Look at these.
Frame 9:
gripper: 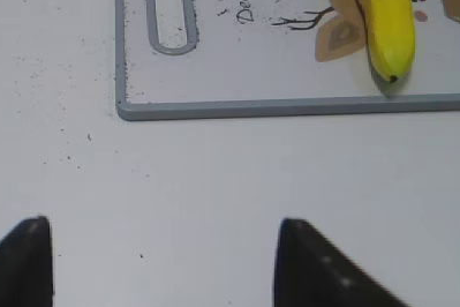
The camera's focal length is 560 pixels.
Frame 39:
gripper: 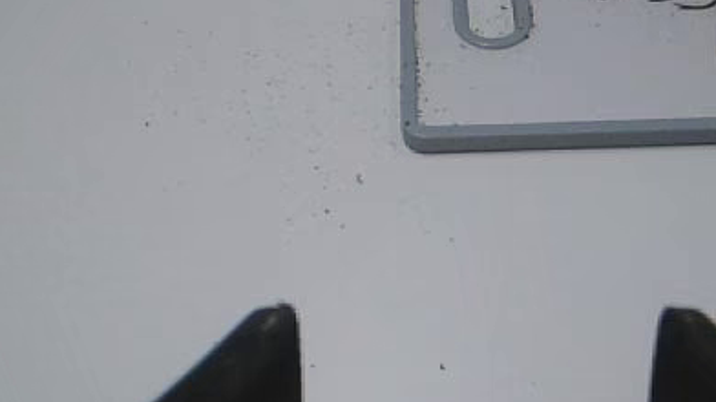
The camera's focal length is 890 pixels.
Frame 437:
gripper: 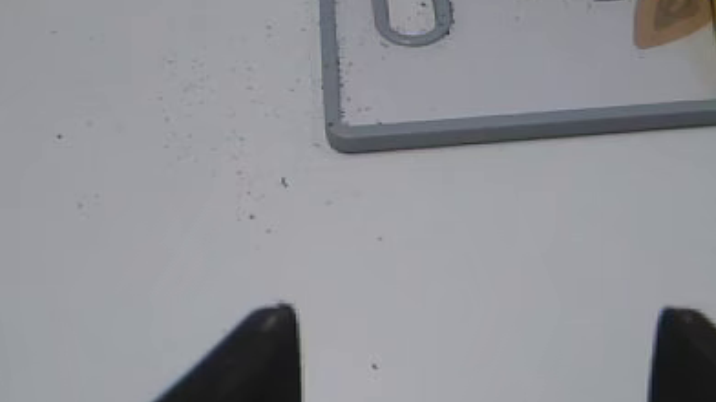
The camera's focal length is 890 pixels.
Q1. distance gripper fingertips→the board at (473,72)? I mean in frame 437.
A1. 32.9 centimetres.

